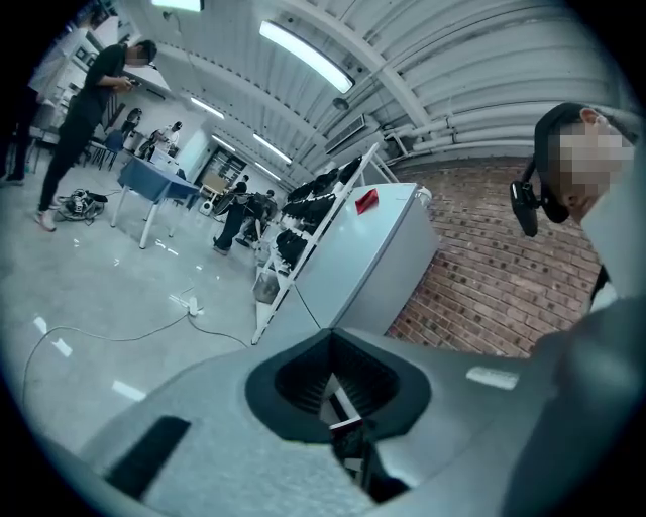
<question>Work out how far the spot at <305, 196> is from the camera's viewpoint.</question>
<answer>Approx. 234 centimetres</answer>
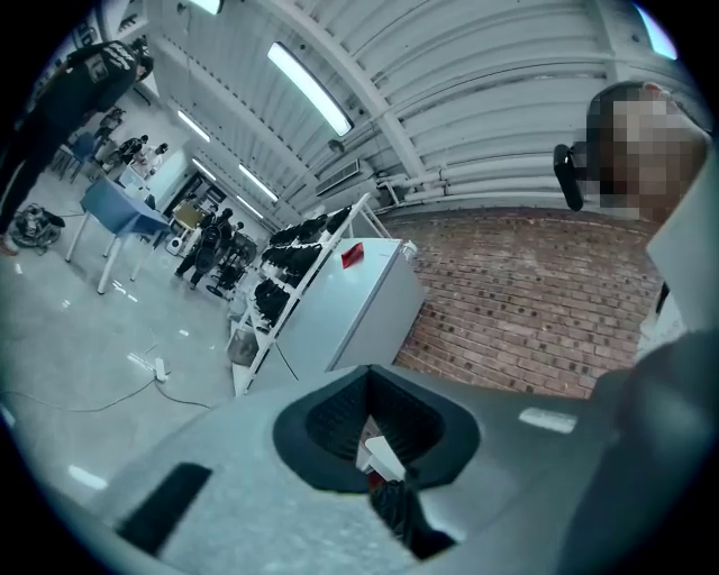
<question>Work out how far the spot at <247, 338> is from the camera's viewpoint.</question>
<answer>Approx. 137 centimetres</answer>
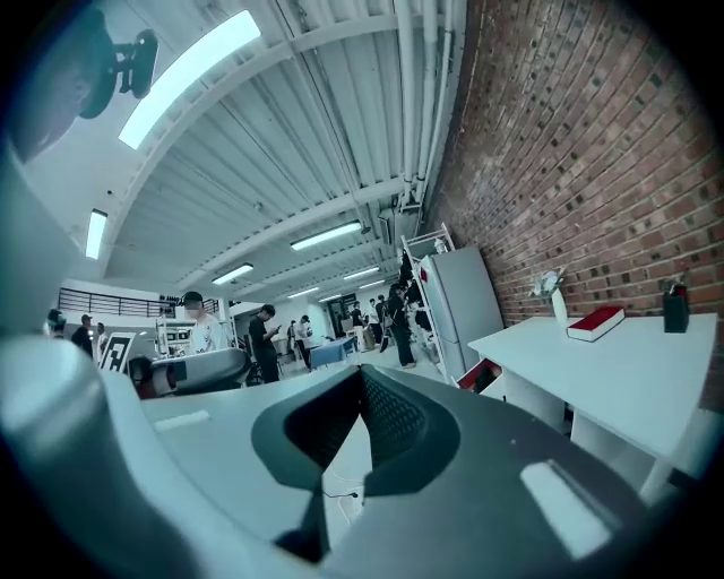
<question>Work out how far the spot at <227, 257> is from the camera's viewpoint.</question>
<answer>Approx. 272 centimetres</answer>
